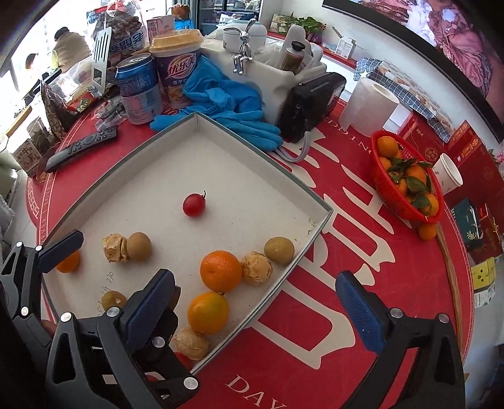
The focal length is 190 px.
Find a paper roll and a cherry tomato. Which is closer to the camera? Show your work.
Paper roll: pixel (369, 107), depth: about 24.8 cm
Cherry tomato: pixel (194, 204), depth: about 17.5 cm
Comparison: 17.5 < 24.8
Closer to the camera: cherry tomato
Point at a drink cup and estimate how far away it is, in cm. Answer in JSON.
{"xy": [178, 69], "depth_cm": 20.3}
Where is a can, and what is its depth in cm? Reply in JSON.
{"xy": [139, 91], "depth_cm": 19.3}
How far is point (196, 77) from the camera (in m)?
0.225
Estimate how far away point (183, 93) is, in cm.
24.6
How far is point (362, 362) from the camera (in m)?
0.142
